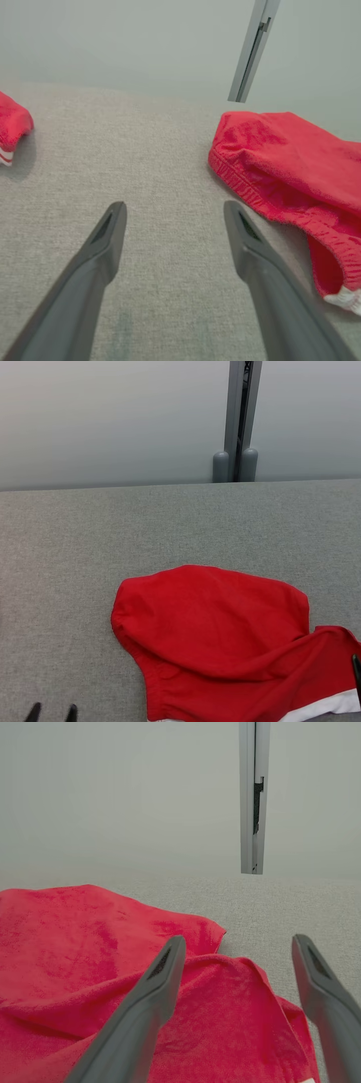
How far is pixel column 256, row 785 from where the picture was taken, in millimetres?
approximately 529mm
Camera-wise, pixel column 159, row 890 or pixel column 71, row 783, which is closer?
pixel column 159, row 890
What distance separates pixel column 272, row 1028 from the camera, in millimetres?
approximately 168mm
Which of pixel column 80, row 794 and pixel column 204, row 764 is at the front, depth-wise?
pixel column 204, row 764
I want to know how far pixel column 63, row 1036 is from pixel column 204, row 764. Answer in millimetres.
approximately 522mm
